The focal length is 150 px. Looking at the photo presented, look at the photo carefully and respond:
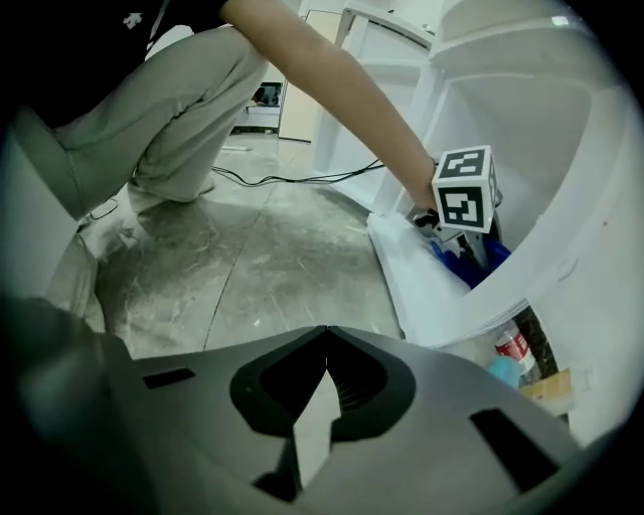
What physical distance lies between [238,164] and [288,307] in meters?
0.724

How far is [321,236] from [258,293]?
17.9 centimetres

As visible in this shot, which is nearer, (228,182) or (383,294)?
(383,294)

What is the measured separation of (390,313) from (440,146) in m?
0.323

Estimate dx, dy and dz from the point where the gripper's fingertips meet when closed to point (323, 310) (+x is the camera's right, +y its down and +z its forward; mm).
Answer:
(7, 30, 109)

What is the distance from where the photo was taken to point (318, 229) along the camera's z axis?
348 millimetres

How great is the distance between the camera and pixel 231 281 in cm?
21.5

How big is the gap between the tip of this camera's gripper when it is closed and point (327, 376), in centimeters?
10.6

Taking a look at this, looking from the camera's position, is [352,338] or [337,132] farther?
[337,132]

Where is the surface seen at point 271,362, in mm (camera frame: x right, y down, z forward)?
(-24, 50, 59)

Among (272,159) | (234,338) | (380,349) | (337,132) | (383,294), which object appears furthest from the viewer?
(272,159)

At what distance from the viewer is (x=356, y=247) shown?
328mm

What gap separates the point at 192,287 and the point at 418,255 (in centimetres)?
37.2

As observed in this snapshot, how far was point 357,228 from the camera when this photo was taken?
0.381 metres

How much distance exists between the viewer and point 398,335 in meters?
0.203

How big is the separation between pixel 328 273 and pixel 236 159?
806 mm

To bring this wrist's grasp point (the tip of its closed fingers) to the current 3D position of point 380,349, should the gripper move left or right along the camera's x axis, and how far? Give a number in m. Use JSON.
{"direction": "right", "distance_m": 0.038}

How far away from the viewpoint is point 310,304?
21.8 cm

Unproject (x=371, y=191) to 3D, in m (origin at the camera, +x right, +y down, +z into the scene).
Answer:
(0.122, -0.157, 0.356)

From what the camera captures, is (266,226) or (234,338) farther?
(266,226)

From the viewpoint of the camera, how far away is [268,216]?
13.60 inches

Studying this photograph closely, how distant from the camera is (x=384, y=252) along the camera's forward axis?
255 millimetres

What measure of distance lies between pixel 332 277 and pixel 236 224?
0.235 metres

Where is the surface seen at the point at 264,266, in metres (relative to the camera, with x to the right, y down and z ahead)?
(-0.100, 0.020, 0.248)

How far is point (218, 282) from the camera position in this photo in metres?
0.208

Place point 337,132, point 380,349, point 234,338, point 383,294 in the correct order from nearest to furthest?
point 380,349
point 234,338
point 383,294
point 337,132

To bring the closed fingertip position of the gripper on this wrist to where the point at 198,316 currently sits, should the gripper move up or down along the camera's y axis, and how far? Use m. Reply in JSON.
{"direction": "down", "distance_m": 0.032}
